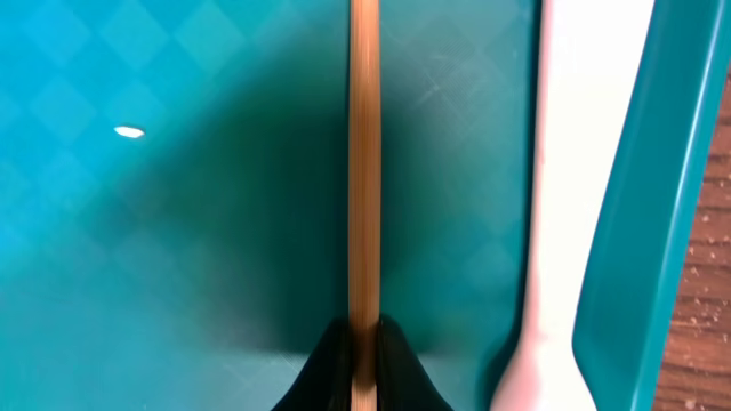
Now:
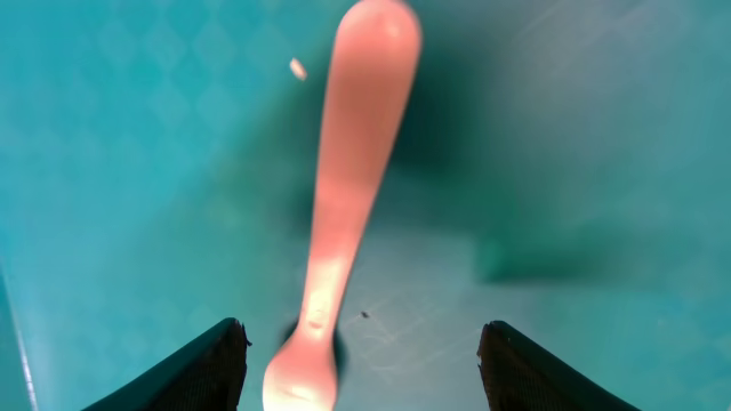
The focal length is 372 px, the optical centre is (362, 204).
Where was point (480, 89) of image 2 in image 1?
[245, 154]
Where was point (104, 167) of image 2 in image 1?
out of view
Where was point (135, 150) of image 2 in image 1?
out of view
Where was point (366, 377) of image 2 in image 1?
out of view
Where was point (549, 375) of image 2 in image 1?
on the gripper
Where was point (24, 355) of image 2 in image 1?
out of view
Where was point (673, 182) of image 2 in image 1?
[447, 240]
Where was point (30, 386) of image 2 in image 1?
out of view
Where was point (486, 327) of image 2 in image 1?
on the gripper
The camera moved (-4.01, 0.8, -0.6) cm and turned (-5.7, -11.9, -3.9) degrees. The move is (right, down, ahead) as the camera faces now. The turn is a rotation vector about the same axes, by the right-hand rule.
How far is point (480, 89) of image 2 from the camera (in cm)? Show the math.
In image 1: (245, 154)
Lens distortion: small
With the camera's turn undone = (245, 154) rotated by (5.7, 11.9, 3.9) degrees = (329, 113)
Disparity in x = 329 − 480 = -151 px
Pixels from centre = 329 − 362 = -33 px
Depth = (focal length × move right − pixels from centre × move ahead) / disparity = (372 × (-4.01) − (-33) × (-0.6)) / (-151) = (-1491.72 − 19.8) / (-151) = -1511.52 / (-151) = 10.0 cm
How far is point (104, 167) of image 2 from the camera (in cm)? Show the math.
In image 1: out of view, so can't triangulate
Depth by eye ≈ 13.3 cm
